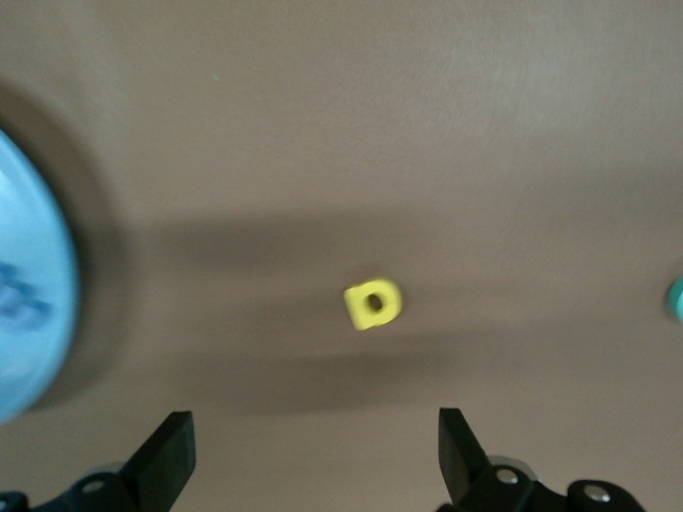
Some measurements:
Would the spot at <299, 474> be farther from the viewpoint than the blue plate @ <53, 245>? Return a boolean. True
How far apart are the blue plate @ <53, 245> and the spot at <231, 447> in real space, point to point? Around 15.1cm.
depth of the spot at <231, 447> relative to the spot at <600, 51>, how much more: Around 6.4cm.
